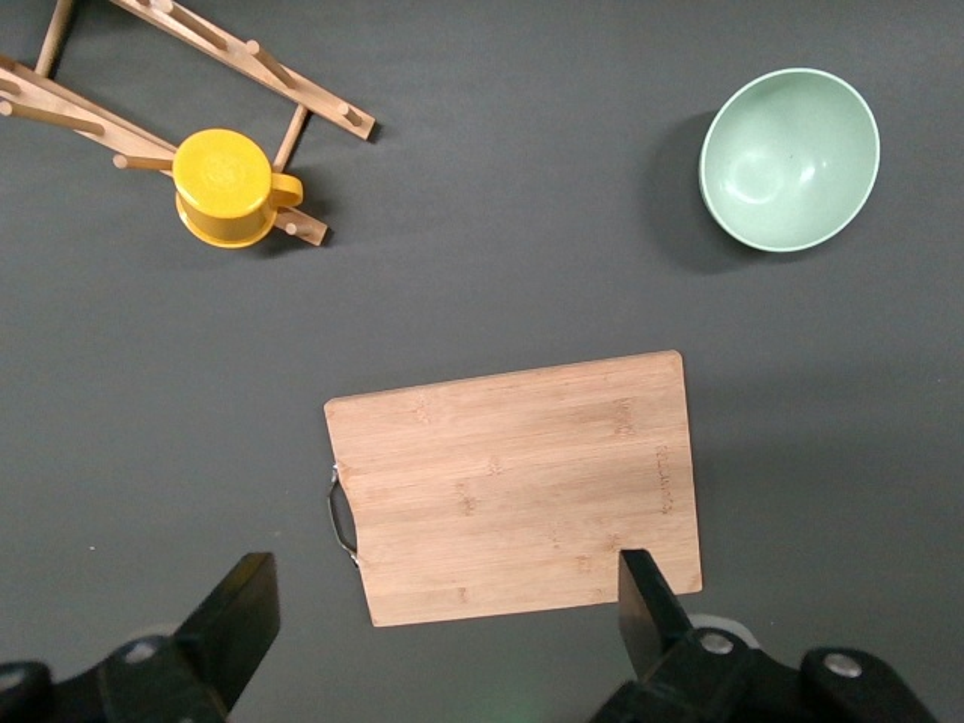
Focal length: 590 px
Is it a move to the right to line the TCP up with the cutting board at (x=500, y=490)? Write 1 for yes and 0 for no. 1
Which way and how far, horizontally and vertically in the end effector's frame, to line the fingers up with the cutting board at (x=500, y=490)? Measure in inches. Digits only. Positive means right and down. [0.9, 3.4]
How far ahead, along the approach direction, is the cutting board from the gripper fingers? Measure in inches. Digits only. 14.9
